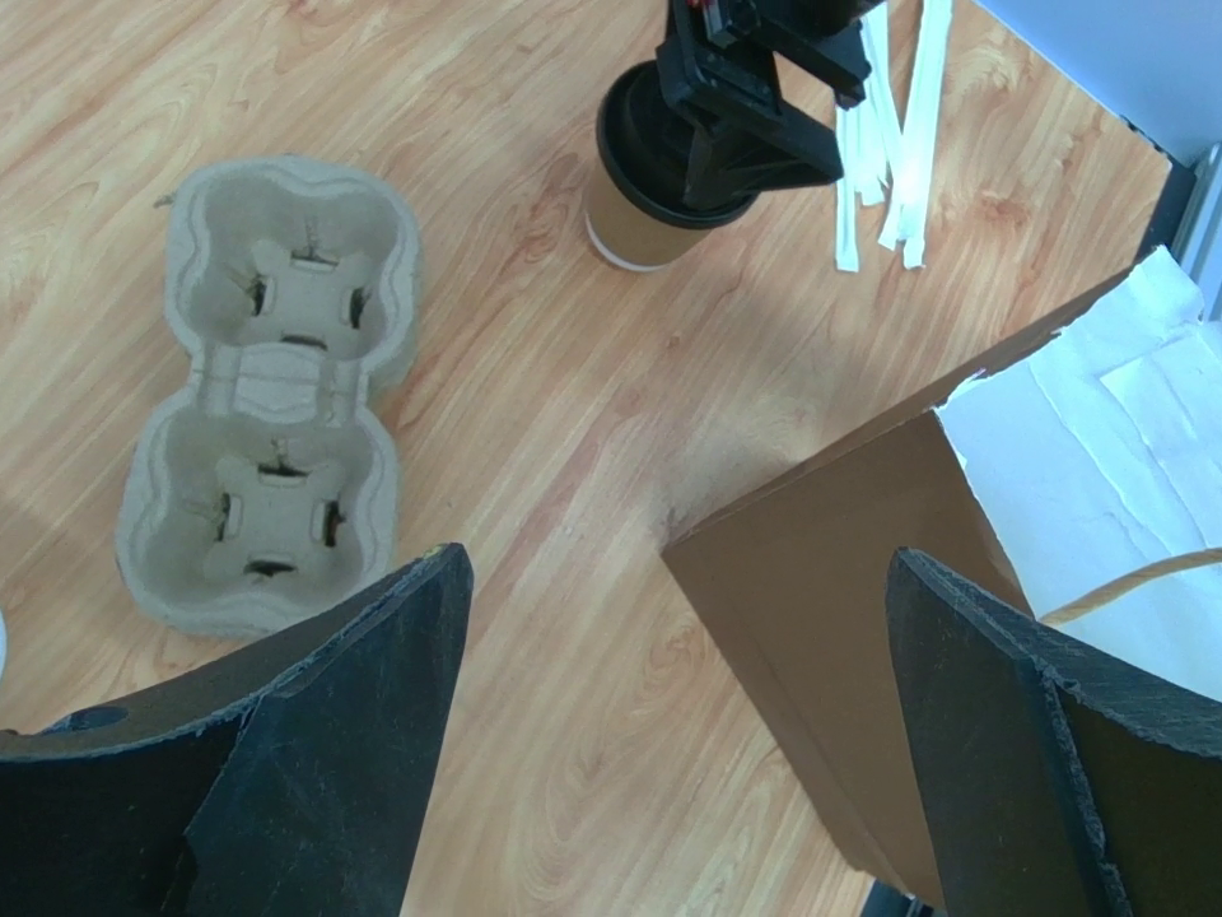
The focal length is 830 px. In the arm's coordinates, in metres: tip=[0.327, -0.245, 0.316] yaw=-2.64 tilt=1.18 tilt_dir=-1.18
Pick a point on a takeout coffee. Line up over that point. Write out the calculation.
Takeout coffee: pixel (637, 214)
Spot straight below the gripper: (520, 664)
Gap right in the image ≈ 0.033 m
Gap up in the image ≈ 0.212 m
Image right, in the arm's axes = (cos(yaw), sin(yaw)) = (cos(-2.64), sin(-2.64)) = (-0.877, -0.481)
Image up, in the arm's axes = (-sin(yaw), cos(yaw)) = (0.481, -0.877)
Move = gap right * image right + gap up * image up = 0.033 * (-0.877, -0.481) + 0.212 * (0.481, -0.877) = (0.073, -0.202) m
New position = tip + move = (0.327, -0.245) + (0.073, -0.202) = (0.400, -0.447) m
Distance to move = sqrt(0.073^2 + (-0.202)^2) = 0.215 m
Already lined up (within 0.02 m)? 0.215 >= 0.02, so no
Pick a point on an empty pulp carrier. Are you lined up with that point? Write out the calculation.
Empty pulp carrier: pixel (266, 383)
Spot straight below the gripper: (520, 664)
Gap right in the image ≈ -0.123 m
Gap up in the image ≈ 0.107 m
Image right, in the arm's axes = (cos(yaw), sin(yaw)) = (cos(-2.64), sin(-2.64)) = (-0.877, -0.481)
Image up, in the arm's axes = (-sin(yaw), cos(yaw)) = (0.481, -0.877)
Move = gap right * image right + gap up * image up = -0.123 * (-0.877, -0.481) + 0.107 * (0.481, -0.877) = (0.159, -0.035) m
New position = tip + move = (0.327, -0.245) + (0.159, -0.035) = (0.486, -0.280) m
Distance to move = sqrt(0.159^2 + (-0.035)^2) = 0.163 m
Lined up (within 0.02 m)? 0.163 >= 0.02, so no
